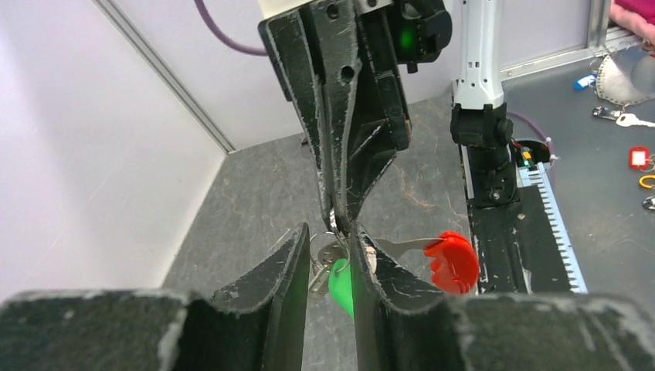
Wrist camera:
Input: whether the surface at x=242, y=195 is farther from the viewer than the surface at x=68, y=198
Reply YES or NO.
Output: YES
Input: Tell me if the surface at x=120, y=136 is farther away than the surface at x=577, y=219. Reply YES or NO.
Output: YES
Input: depth of the surface at x=411, y=151
Output: 0.741 m
